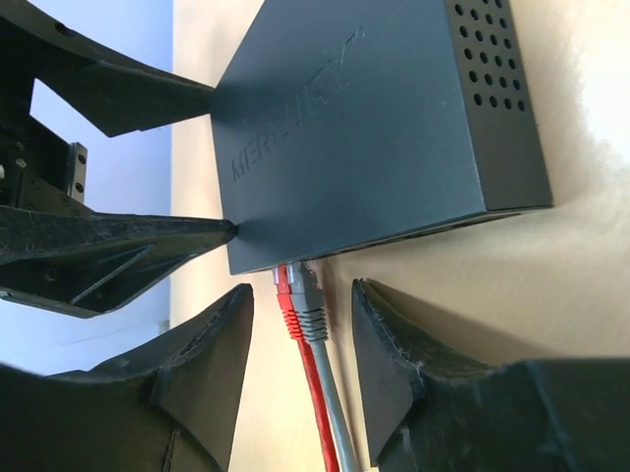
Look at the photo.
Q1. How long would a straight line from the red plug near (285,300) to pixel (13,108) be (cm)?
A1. Straight line: 15.2 centimeters.

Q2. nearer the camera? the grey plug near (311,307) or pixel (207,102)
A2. The grey plug near (311,307) is nearer.

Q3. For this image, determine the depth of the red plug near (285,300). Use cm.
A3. The depth is 16.6 centimeters.

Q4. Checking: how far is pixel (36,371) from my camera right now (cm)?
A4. Depth: 56.3 centimeters.

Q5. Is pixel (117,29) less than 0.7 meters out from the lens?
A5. Yep

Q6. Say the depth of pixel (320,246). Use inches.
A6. Maybe 5.0 inches.

